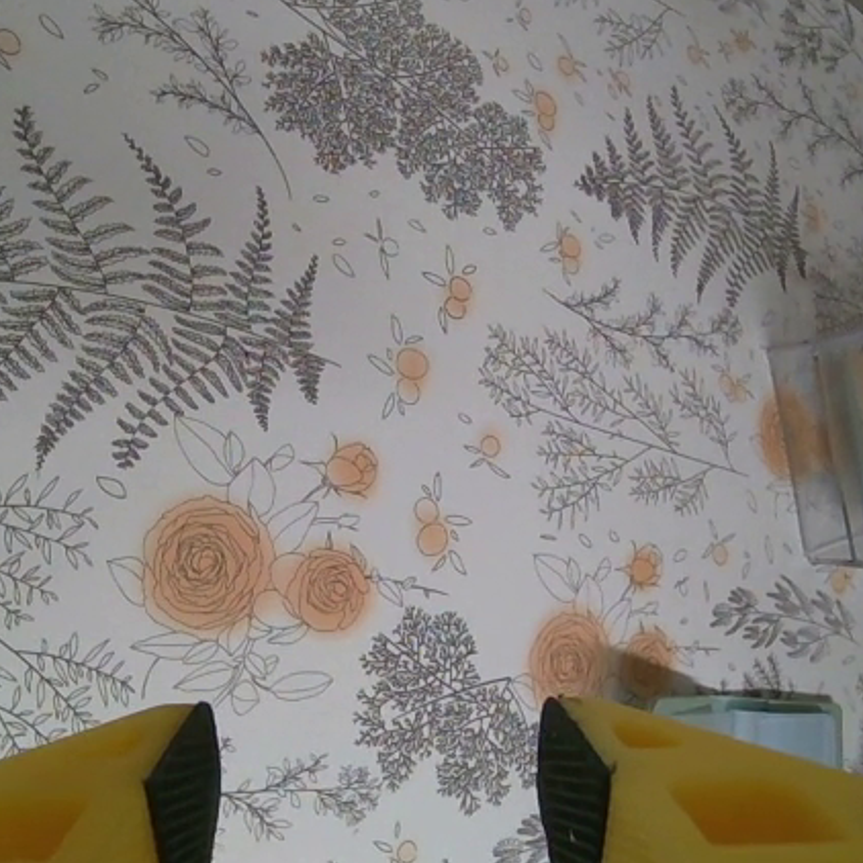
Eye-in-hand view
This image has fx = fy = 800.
Relative to the jaws, the side-to-side position of the printed orange rose at (209, 555) is 4.9 centimeters to the left.
The gripper's remaining advance to be level with the printed orange rose at (209, 555) is 13.0 centimeters.
